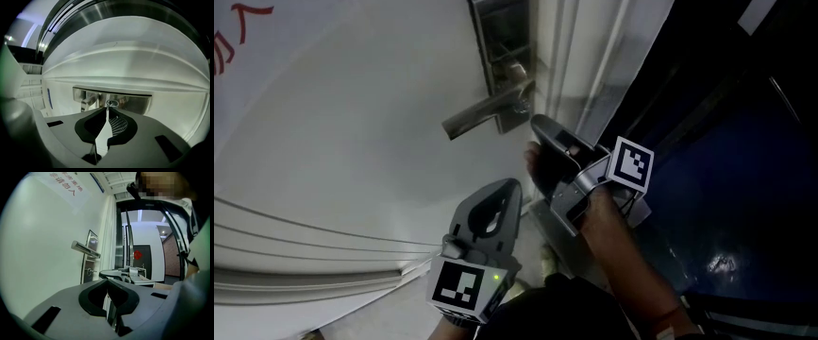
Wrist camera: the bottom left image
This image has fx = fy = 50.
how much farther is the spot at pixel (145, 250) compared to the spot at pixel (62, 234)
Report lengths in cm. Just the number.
359.5
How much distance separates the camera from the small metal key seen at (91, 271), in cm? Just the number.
23.8
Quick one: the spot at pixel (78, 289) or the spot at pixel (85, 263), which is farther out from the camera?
spot at pixel (85, 263)
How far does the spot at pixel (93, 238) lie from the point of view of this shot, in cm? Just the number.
26.2
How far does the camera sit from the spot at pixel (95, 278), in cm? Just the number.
26.0
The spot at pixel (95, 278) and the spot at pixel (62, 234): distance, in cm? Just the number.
25.1
